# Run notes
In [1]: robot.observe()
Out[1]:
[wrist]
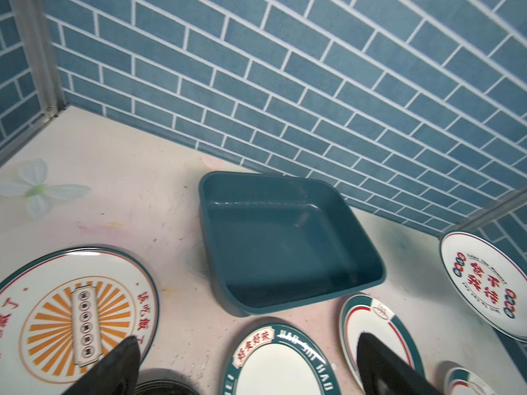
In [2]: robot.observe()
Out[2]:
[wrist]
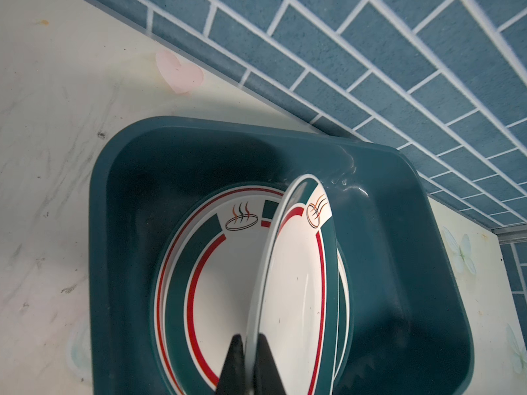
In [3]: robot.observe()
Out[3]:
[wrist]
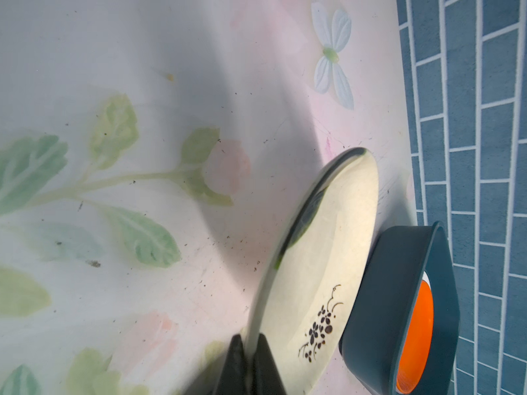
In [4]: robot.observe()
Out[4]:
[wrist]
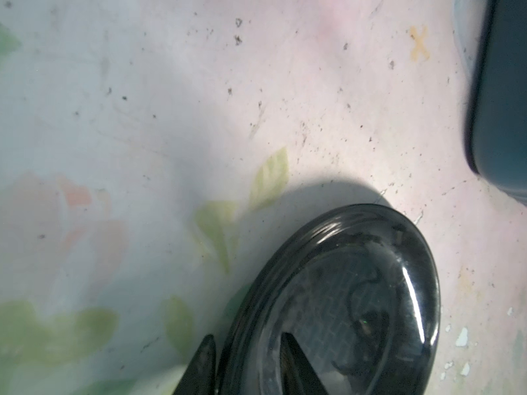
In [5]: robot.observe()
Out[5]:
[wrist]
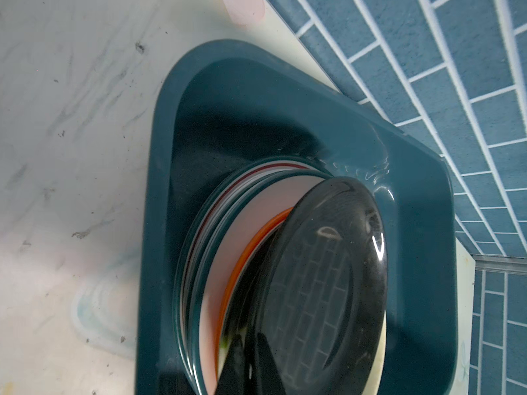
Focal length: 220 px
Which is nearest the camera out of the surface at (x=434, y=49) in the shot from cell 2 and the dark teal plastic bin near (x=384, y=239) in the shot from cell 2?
the surface at (x=434, y=49) in the shot from cell 2
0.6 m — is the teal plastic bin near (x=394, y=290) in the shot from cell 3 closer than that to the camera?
Yes.
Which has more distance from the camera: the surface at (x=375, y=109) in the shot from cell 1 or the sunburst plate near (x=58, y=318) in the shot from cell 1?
That's the surface at (x=375, y=109) in the shot from cell 1.
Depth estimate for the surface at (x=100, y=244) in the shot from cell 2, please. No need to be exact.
Estimated at 0.10 m.
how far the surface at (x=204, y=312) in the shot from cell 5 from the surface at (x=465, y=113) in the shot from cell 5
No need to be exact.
Estimated: 0.38 m.
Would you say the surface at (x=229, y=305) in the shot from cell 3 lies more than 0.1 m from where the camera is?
Yes.
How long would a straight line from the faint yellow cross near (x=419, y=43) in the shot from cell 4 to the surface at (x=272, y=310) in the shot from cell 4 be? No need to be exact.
Approximately 0.18 m.
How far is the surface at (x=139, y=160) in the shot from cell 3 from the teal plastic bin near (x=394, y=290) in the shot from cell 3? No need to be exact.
My estimate is 0.32 m.
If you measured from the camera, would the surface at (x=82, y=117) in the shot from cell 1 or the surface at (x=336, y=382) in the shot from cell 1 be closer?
the surface at (x=336, y=382) in the shot from cell 1
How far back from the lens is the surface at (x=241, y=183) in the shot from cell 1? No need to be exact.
Approximately 0.45 m.
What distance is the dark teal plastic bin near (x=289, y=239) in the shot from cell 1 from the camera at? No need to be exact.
0.48 m from the camera.
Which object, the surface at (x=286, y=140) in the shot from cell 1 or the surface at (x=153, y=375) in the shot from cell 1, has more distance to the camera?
My answer is the surface at (x=286, y=140) in the shot from cell 1.
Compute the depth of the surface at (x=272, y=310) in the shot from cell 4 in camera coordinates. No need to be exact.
Close to 0.09 m.
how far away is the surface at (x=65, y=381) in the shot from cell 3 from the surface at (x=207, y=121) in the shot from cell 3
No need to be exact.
Somewhere around 0.17 m.
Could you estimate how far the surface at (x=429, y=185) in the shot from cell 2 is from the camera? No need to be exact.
Roughly 0.49 m from the viewpoint.
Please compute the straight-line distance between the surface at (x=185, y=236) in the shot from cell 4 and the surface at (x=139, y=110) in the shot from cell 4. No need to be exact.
About 0.05 m.
